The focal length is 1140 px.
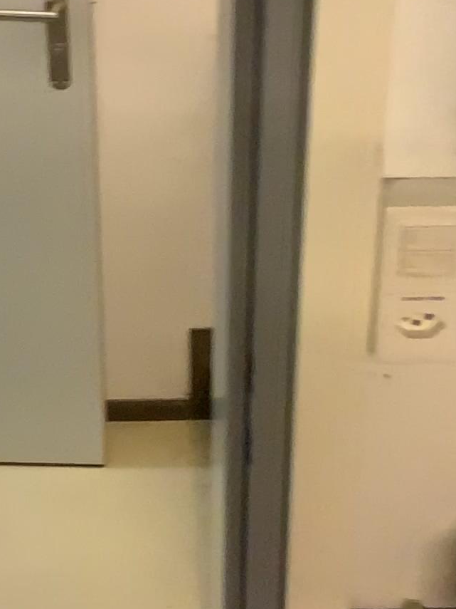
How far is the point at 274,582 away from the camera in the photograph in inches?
40.7

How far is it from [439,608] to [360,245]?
1.35 ft

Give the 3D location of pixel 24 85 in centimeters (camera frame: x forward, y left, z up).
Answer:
(208, 38, 41)

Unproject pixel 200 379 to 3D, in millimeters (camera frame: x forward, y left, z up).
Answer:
(2583, 63, -167)

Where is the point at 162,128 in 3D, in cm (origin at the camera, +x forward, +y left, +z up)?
(232, 13, 36)

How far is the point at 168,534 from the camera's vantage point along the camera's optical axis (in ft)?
7.57

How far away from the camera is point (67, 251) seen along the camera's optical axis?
226 centimetres

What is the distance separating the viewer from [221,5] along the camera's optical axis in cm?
163

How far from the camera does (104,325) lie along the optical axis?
8.17 feet

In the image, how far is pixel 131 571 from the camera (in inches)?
86.9

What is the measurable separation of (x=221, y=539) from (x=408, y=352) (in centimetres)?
30

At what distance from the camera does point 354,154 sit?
84 cm

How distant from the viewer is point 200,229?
244 centimetres

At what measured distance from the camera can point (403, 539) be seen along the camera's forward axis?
41.8 inches
